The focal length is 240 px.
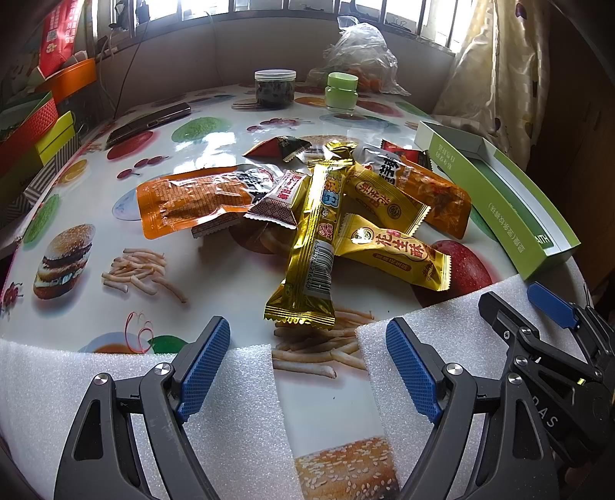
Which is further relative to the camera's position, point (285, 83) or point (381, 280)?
point (285, 83)

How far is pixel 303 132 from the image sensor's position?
0.263 meters

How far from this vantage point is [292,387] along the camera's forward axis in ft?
0.336

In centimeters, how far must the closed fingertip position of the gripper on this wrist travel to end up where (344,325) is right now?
2.2

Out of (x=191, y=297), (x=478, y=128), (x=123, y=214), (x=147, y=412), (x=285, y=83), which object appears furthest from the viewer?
(x=478, y=128)

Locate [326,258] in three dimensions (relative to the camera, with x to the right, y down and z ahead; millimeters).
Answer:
(11, 0, 126)

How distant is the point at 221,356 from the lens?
100 millimetres

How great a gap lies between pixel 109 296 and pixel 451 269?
246mm

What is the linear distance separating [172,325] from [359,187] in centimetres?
15.7

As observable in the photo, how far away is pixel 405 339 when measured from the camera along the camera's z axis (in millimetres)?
91

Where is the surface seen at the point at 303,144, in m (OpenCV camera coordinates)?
(-0.002, -0.113, 0.215)

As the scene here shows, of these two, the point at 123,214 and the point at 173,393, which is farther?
the point at 123,214

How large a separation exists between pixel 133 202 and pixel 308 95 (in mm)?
386

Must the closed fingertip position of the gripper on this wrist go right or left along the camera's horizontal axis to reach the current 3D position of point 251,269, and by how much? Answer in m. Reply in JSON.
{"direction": "left", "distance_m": 0.033}

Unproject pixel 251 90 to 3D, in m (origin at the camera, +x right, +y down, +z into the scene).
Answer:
(-0.115, -0.361, 0.406)

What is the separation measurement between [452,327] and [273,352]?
106mm

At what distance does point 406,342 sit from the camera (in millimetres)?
89

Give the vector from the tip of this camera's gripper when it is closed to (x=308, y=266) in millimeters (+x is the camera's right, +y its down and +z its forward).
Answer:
(2, -31, -8)

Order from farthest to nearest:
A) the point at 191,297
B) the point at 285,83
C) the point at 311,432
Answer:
1. the point at 285,83
2. the point at 191,297
3. the point at 311,432

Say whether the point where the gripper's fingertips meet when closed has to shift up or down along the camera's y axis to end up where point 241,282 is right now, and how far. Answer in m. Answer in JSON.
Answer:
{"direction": "up", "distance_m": 0.020}

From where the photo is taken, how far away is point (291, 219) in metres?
0.142

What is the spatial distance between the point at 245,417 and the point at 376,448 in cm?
6.5

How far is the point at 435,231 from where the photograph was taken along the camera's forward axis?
17.4 cm

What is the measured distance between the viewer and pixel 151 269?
13.6 cm

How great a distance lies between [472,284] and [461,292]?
1.7 centimetres

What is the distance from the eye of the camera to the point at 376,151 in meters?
0.197

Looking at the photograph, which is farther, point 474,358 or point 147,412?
point 474,358
